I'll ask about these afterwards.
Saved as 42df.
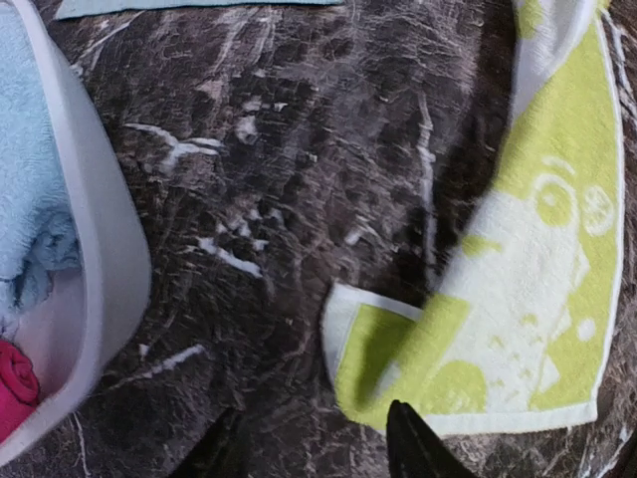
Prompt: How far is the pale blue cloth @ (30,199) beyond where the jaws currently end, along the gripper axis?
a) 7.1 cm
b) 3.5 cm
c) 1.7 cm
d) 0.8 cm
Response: b)

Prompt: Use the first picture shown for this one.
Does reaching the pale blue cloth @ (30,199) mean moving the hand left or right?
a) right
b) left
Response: b)

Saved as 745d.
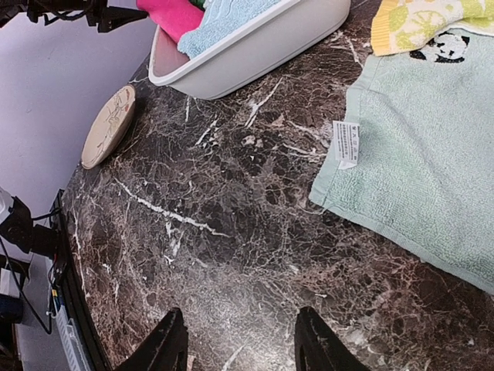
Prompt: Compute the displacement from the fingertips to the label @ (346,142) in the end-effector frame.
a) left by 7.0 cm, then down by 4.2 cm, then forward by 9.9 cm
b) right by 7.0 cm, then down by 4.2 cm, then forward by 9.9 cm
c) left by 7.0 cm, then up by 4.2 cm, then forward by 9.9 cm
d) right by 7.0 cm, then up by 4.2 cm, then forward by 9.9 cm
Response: d)

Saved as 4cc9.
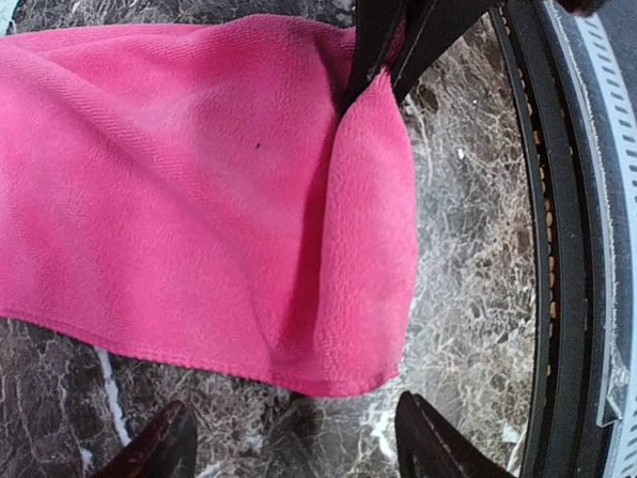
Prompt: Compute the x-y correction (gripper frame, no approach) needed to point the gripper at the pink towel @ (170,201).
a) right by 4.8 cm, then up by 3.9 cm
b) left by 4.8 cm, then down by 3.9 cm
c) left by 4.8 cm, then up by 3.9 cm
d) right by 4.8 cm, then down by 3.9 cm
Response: c)

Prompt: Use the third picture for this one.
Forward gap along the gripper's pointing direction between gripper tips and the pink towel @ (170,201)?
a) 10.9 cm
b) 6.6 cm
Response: b)

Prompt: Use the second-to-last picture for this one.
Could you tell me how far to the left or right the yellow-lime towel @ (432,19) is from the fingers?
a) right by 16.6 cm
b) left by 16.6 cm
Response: a)

